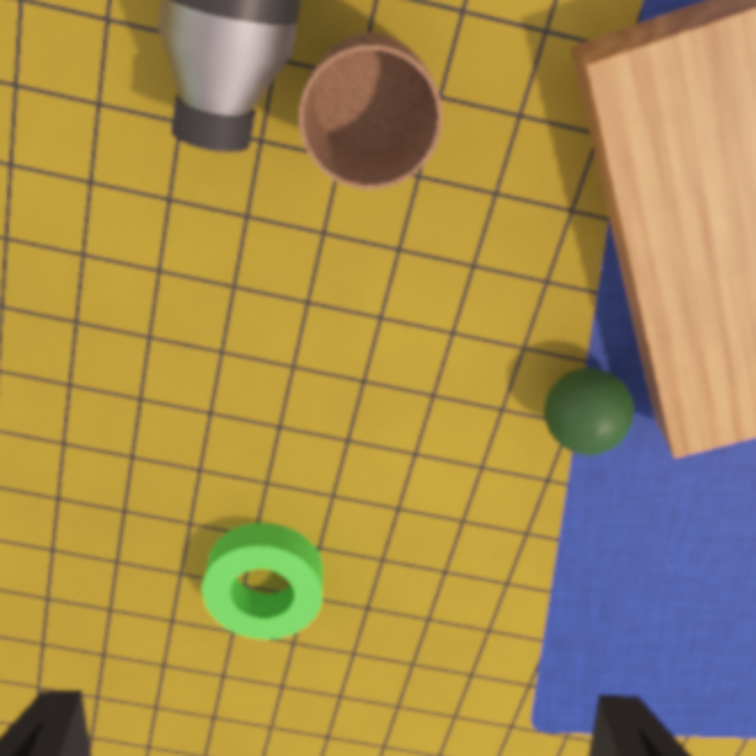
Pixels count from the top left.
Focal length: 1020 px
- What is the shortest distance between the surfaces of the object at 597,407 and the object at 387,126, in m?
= 0.120
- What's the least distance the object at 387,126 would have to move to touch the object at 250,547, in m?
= 0.190
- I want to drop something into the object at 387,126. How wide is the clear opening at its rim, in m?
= 0.048
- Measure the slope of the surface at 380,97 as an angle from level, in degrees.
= 0
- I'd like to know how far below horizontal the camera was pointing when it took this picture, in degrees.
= 61
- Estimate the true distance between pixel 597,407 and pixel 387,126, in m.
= 0.144
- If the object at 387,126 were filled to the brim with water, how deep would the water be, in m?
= 0.034
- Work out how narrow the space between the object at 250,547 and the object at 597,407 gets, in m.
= 0.133
